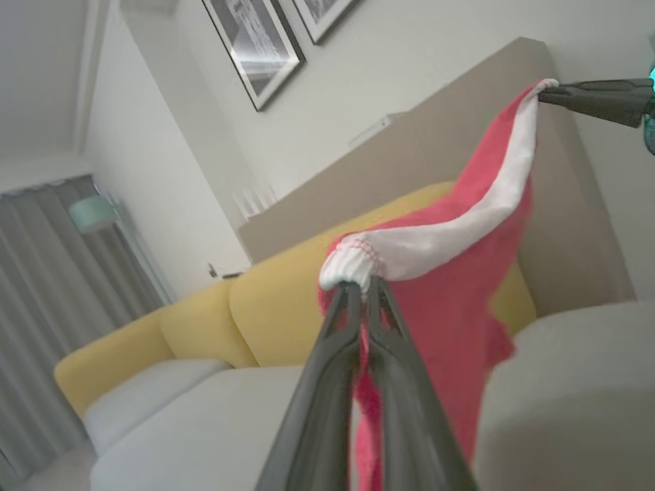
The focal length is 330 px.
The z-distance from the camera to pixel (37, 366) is 104.6 inches.
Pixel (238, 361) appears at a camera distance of 63.7 inches.
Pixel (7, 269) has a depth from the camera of 107.3 inches.
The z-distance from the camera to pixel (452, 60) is 40.8 inches.
